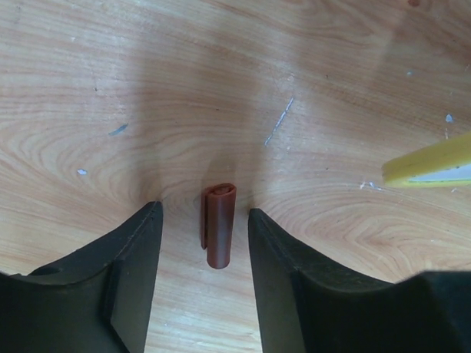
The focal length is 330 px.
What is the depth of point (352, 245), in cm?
16.3
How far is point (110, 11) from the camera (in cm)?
11.4
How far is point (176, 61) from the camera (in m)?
0.122
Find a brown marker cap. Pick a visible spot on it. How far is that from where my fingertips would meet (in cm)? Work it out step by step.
Where the fingertips would meet: at (204, 213), depth ≈ 14.9 cm
Brown marker cap: at (219, 195), depth ≈ 13.7 cm
Ahead = object depth - fingertip depth = 13.7 - 14.9 = -1.2 cm
Right of the fingertips ≈ 0.6 cm
Down from the fingertips ≈ -0.9 cm
Total distance = √(ahead² + right² + down²) = √((-1.2)² + 0.6² + (-0.9)²) = 1.6 cm
